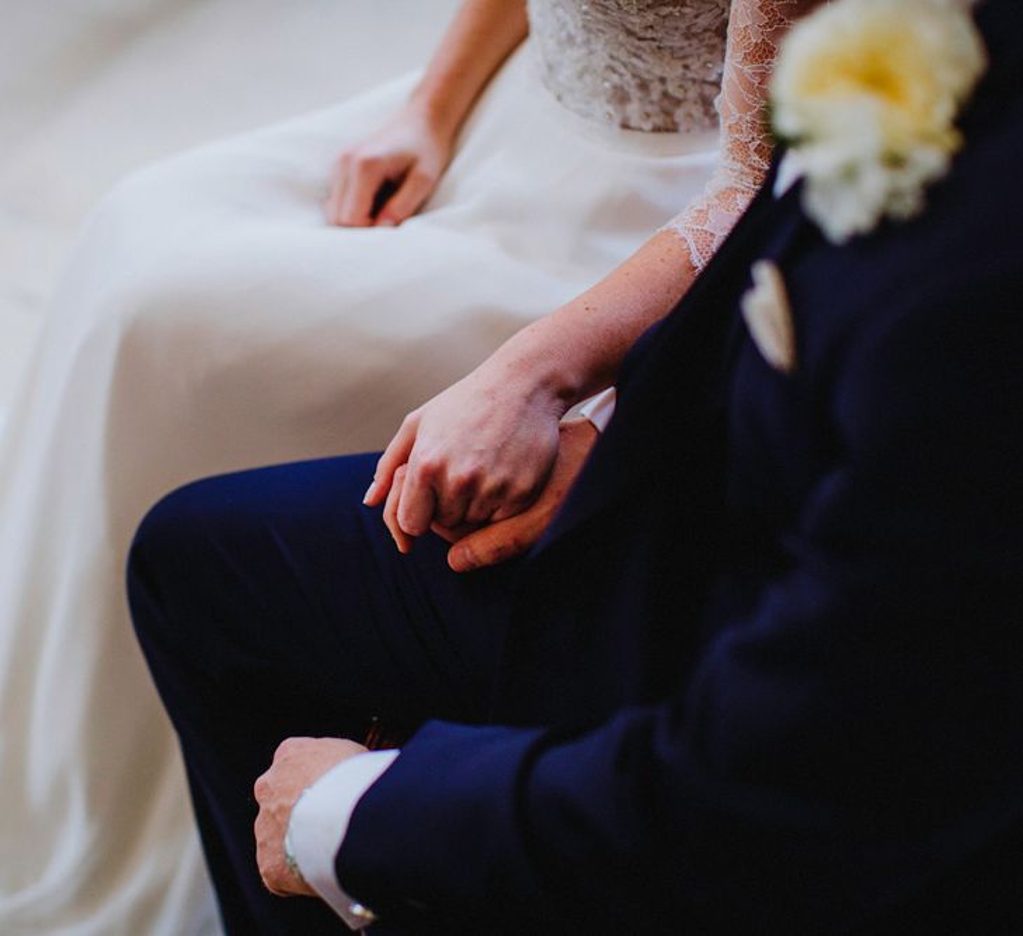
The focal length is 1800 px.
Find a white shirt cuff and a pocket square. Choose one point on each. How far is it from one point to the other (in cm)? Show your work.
White shirt cuff: pixel (333, 828), depth ~ 108.2 cm
Pocket square: pixel (771, 317), depth ~ 90.5 cm
Offset in the image plane ~ 37.6 cm
Depth offset = 108.2 - 90.5 = 17.7 cm
Straight-line distance = sqrt(offset in the image plane**2 + depth offset**2) = sqrt(37.6**2 + 17.7**2) = 41.6 cm
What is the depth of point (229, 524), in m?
1.27
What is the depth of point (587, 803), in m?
0.97
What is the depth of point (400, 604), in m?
1.22
